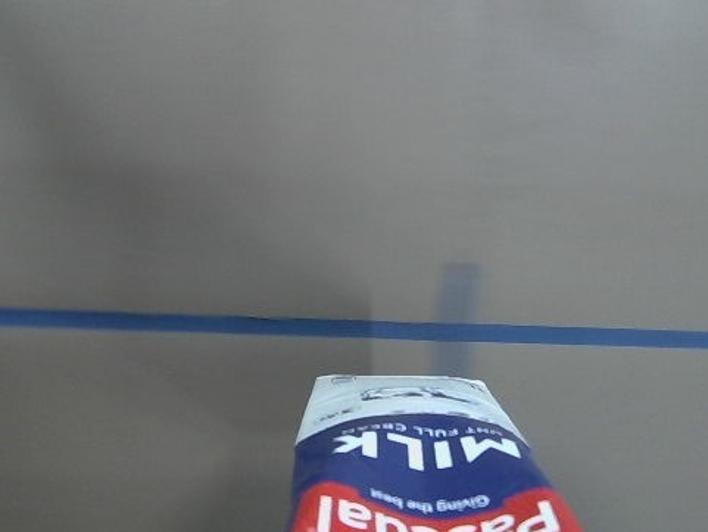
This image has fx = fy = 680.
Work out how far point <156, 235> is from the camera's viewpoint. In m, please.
The camera sees point <156, 235> at a depth of 0.357 meters.

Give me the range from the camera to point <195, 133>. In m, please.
From the lens, point <195, 133> is about 0.361 meters away.

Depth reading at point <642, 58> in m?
Measured from the camera, point <642, 58> is 0.378 meters away.

